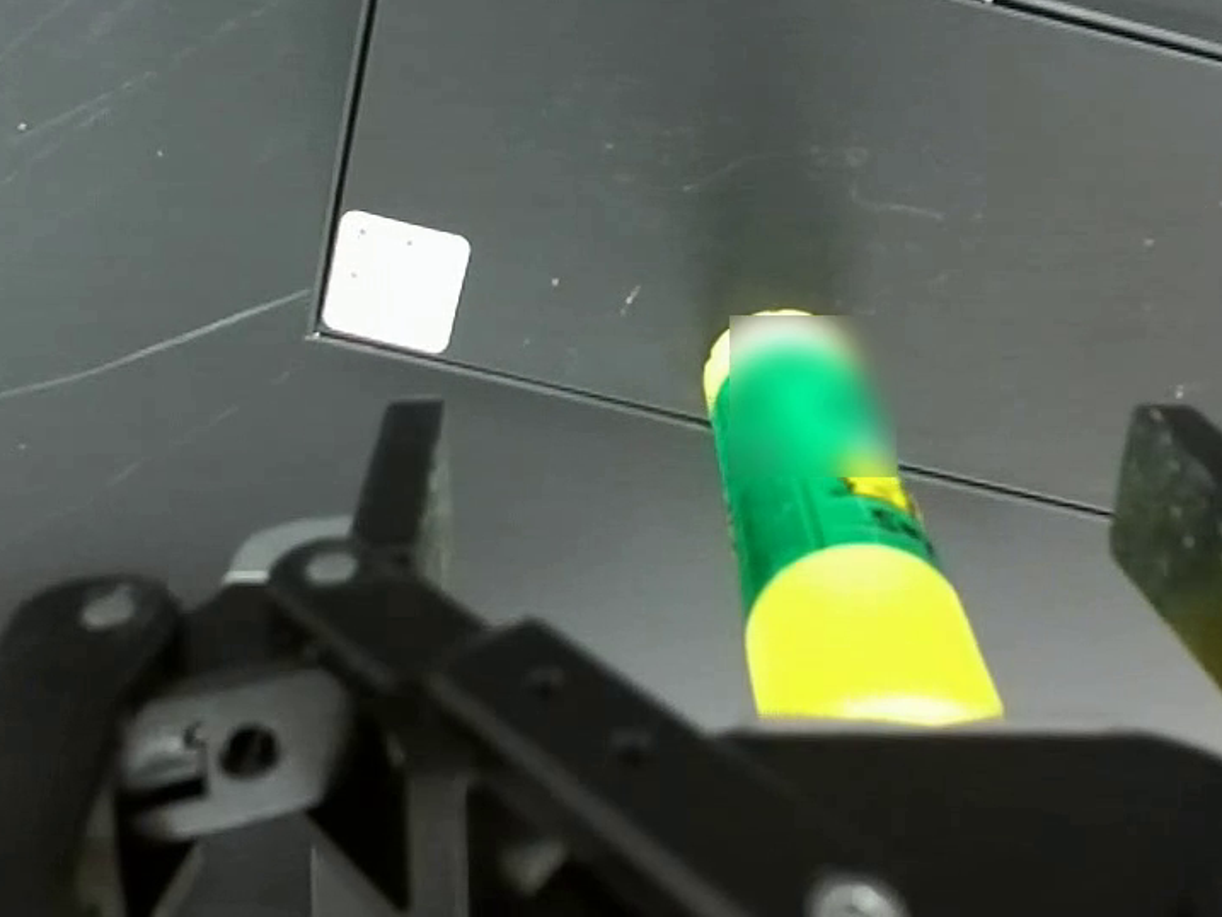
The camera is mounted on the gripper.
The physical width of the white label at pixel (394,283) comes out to 2.7 centimetres.
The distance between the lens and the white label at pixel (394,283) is 25.1 centimetres.
